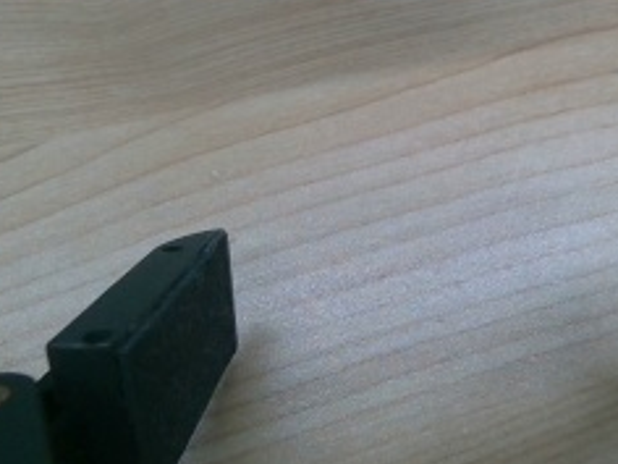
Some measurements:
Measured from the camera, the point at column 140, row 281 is 8 cm away.
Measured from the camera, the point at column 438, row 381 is 10 cm away.
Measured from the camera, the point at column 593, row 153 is 12 cm away.
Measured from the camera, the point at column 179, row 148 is 13 cm away.
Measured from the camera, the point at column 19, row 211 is 13 cm away.
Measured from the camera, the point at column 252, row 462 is 10 cm away.
